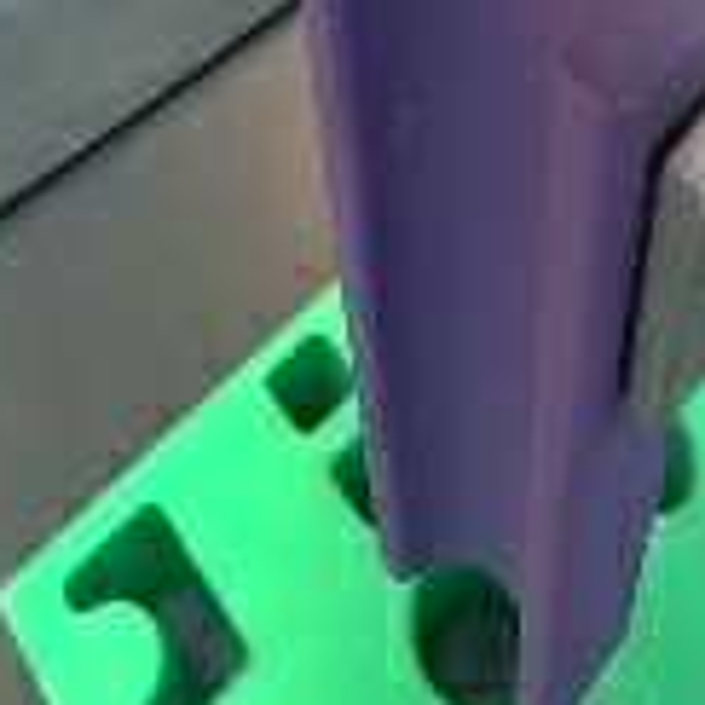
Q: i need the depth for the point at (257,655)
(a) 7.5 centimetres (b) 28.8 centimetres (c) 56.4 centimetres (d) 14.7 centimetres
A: b
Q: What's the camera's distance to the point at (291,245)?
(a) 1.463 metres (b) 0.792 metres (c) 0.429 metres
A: c
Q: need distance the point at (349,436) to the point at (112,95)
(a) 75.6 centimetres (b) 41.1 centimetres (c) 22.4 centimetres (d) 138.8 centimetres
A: c
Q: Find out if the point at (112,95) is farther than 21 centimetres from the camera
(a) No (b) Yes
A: b
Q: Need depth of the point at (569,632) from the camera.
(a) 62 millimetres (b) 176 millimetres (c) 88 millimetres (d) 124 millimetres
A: b
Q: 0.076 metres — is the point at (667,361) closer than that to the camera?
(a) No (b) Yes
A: a
